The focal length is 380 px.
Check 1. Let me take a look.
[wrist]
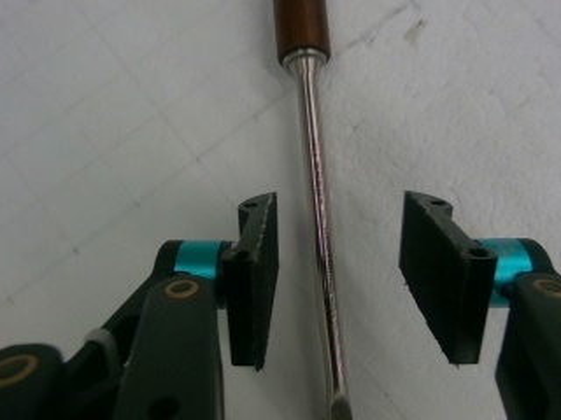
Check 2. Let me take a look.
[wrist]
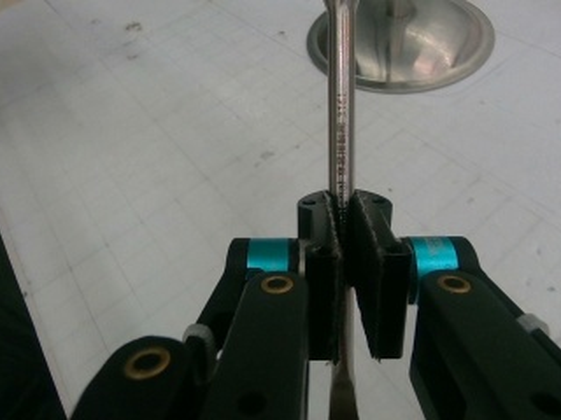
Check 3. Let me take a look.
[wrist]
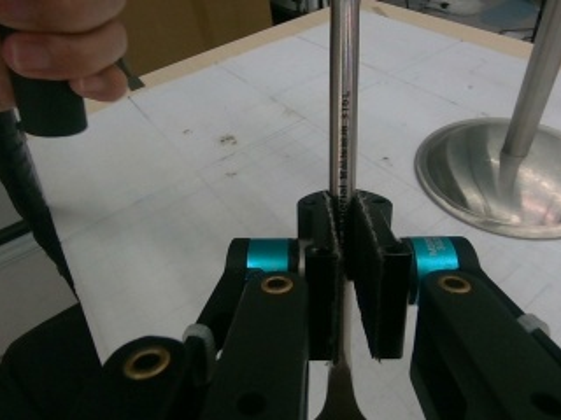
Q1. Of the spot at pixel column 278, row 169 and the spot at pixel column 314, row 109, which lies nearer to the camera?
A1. the spot at pixel column 278, row 169

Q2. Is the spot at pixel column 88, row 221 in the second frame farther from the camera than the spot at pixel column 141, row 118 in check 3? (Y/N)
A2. N

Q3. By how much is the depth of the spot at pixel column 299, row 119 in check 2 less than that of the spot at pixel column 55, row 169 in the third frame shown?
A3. 4.9 inches

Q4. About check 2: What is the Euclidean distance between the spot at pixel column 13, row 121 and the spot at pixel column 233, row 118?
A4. 7.5 inches

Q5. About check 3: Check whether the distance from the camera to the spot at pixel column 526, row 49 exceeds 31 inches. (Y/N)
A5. N

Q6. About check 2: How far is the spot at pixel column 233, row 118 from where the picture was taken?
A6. 11.0 inches

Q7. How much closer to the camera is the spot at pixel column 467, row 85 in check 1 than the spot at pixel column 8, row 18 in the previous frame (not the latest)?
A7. 12.3 inches

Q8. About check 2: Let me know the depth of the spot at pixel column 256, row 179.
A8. 9.5 inches

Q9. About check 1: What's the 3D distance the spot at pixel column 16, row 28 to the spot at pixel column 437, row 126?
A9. 5.8 inches

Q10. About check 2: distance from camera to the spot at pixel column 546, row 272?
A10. 7.0 inches

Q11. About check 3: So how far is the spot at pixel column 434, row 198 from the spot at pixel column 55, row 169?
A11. 14.2 inches

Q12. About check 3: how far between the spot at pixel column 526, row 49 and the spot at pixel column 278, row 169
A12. 14.2 inches

